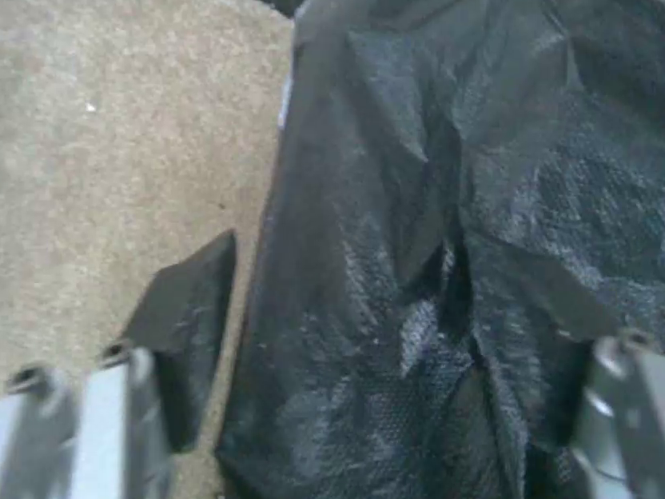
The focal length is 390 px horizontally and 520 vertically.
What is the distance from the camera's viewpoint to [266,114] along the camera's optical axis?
0.431m

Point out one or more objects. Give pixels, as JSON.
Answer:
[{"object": "trash bag", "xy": [443, 222]}]

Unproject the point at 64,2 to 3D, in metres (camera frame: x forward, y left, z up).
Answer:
(0.396, 0.285, 0.197)

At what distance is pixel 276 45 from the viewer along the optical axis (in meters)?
0.451

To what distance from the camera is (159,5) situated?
42.4 centimetres

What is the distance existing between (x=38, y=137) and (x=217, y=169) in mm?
170

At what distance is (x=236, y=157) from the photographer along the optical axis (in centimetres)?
41.1

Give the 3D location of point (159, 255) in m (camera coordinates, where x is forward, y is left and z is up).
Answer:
(0.368, 0.168, -0.004)

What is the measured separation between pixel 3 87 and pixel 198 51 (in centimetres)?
19.0

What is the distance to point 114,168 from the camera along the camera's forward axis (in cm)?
37.5

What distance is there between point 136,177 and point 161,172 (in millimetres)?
25

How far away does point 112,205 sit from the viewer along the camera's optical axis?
36.7cm

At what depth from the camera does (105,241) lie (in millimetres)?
359

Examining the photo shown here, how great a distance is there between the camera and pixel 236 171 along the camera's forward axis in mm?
407

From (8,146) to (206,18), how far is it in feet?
0.730
